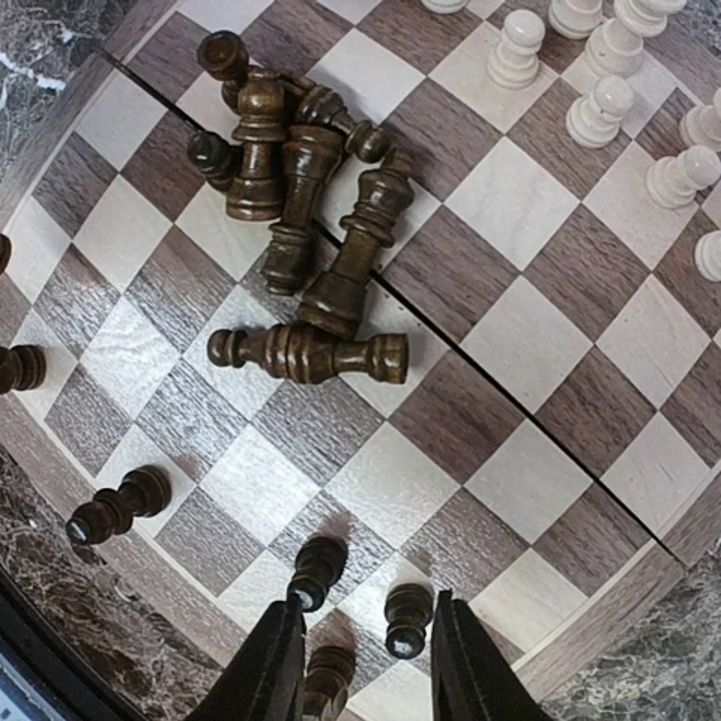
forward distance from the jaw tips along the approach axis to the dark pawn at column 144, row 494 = 5.5 centimetres.
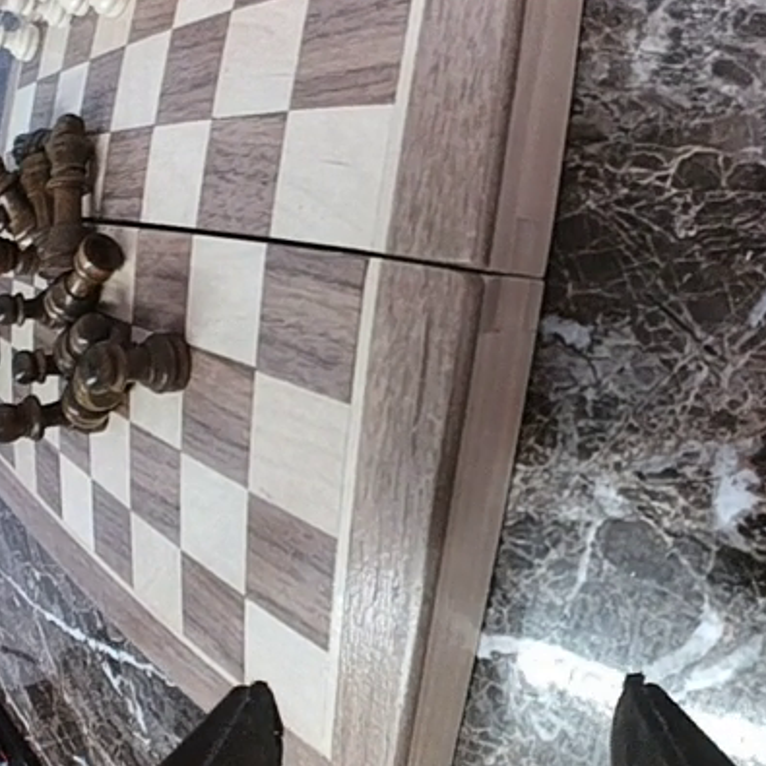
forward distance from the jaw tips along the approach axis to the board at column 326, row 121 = 7.8 centimetres.
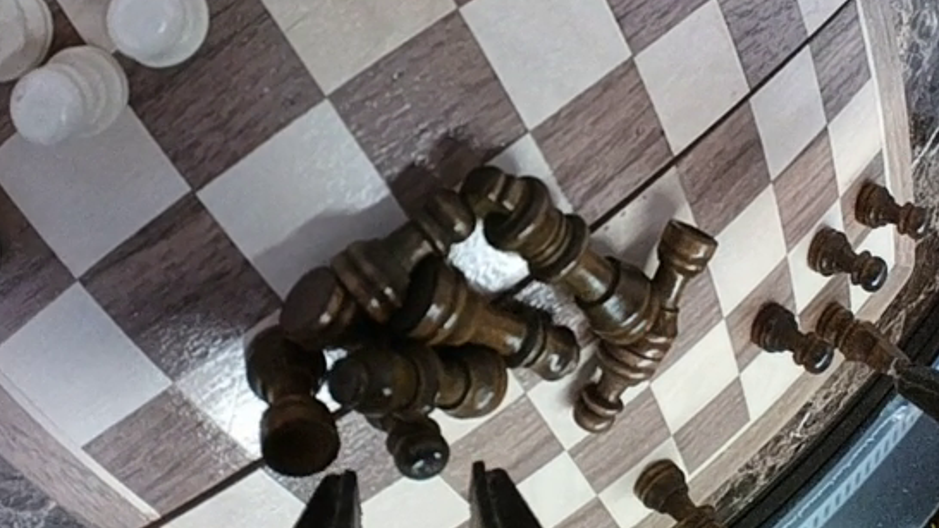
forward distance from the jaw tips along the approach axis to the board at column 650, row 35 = 6.4 centimetres.
